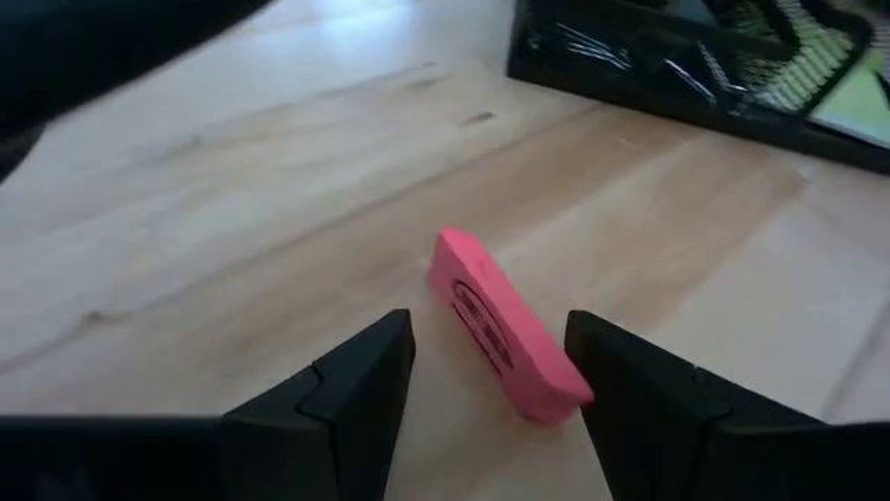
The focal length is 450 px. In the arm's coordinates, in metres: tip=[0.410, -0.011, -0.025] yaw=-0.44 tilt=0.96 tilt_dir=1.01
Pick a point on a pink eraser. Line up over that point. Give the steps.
Pink eraser: pixel (504, 327)
Spot straight below the gripper: (489, 333)
Offset right in the image: about -0.001 m
Offset up in the image: about -0.006 m
Image right, in the arm's axes = (cos(yaw), sin(yaw)) = (cos(-0.44), sin(-0.44)) = (0.905, -0.426)
Image up, in the arm's axes = (-sin(yaw), cos(yaw)) = (0.426, 0.905)
Move = offset right * image right + offset up * image up = -0.001 * (0.905, -0.426) + (-0.006) * (0.426, 0.905) = (-0.003, -0.005) m
New position = tip + move = (0.410, -0.011) + (-0.003, -0.005) = (0.407, -0.016) m
Distance to move = sqrt((-0.003)^2 + (-0.005)^2) = 0.006 m
Lined up to begin with (within 0.02 m)? 0.006 < 0.02, so yes
